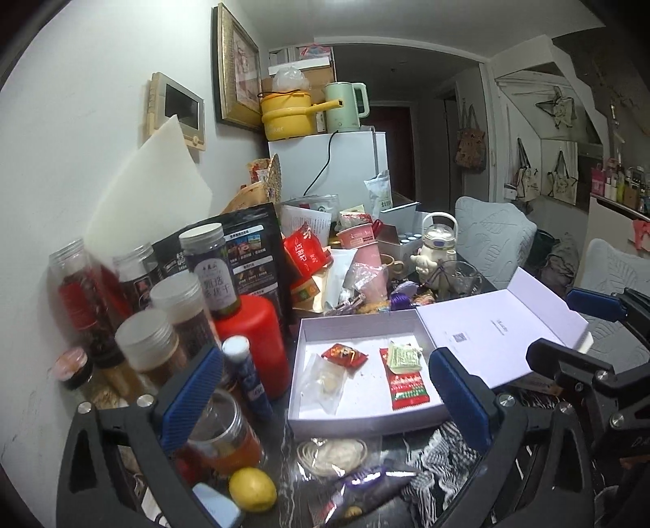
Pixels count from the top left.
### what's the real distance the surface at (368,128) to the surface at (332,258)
30.8 inches

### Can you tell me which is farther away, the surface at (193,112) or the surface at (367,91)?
The surface at (367,91)

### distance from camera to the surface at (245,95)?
29.7 inches

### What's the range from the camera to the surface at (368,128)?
38.6 inches

